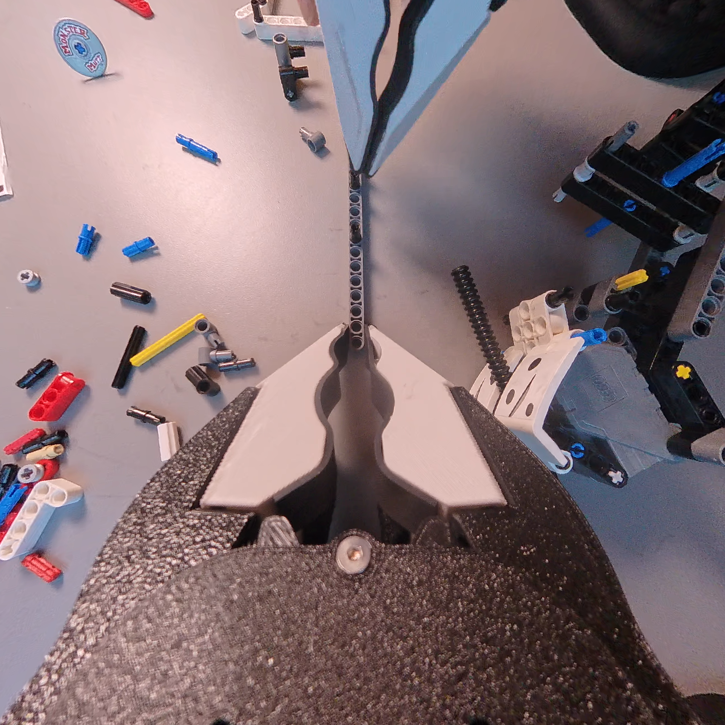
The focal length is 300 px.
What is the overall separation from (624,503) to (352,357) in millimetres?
141

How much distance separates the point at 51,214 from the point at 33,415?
0.110m

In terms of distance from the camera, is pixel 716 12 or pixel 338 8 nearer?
pixel 338 8

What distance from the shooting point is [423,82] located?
112mm

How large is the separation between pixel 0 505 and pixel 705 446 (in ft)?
0.856

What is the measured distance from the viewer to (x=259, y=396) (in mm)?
93

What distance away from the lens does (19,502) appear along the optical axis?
0.435 feet

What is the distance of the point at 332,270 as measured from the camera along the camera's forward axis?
0.162 m

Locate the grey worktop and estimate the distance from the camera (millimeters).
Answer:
[243,219], 168 millimeters

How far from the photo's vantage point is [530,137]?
18.3cm

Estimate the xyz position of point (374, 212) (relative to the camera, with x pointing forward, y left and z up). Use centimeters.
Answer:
(17.0, -0.6, 8.4)

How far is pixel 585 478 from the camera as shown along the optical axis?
0.461 feet

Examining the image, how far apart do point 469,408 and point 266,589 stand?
66 millimetres

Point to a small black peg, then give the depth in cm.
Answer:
[355, 228], 16.0 cm

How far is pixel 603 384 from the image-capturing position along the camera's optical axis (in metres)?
0.108

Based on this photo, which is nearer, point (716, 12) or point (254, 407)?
point (254, 407)

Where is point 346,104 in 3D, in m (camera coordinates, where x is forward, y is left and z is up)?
(0.118, 0.006, 0.100)

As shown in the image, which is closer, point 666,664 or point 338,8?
point 338,8

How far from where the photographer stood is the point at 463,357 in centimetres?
15.3
